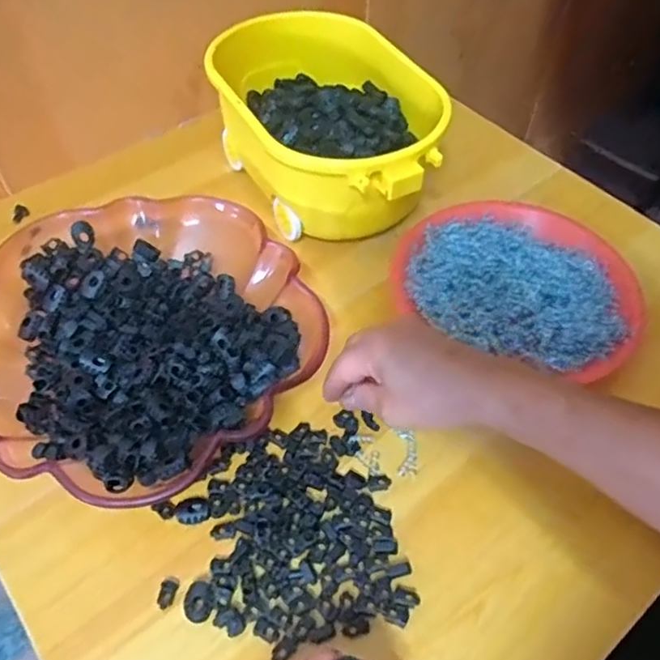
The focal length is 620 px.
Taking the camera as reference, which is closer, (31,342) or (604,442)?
(604,442)

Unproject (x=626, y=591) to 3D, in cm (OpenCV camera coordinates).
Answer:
(18.1, 16.0, 37.6)

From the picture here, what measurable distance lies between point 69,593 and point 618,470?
1.095ft

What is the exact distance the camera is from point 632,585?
0.378 meters

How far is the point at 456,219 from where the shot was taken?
543 mm

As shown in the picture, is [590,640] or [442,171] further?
[442,171]

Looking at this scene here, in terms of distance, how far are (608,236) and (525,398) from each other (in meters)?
0.293

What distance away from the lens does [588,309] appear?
1.558 feet

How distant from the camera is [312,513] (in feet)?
1.300

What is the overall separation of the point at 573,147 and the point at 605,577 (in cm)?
108.1

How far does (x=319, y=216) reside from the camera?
511mm

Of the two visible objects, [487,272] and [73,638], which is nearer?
[73,638]

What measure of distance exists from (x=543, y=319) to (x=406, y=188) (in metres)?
0.148

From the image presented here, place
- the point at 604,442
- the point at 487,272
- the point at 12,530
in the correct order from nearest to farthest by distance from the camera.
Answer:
the point at 604,442 → the point at 12,530 → the point at 487,272

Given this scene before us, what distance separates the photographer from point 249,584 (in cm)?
37.4

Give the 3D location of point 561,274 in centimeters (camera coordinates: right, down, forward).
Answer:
(18.6, -4.4, 49.7)

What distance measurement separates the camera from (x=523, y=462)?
1.419 feet

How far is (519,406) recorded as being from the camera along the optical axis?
14.07 inches

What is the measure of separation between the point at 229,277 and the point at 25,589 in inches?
10.03

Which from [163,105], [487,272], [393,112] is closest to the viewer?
[487,272]

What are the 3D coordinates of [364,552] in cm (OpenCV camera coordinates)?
(2.2, 14.0, 38.6)

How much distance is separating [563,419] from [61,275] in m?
0.369

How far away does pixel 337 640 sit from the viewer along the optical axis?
35.7 cm
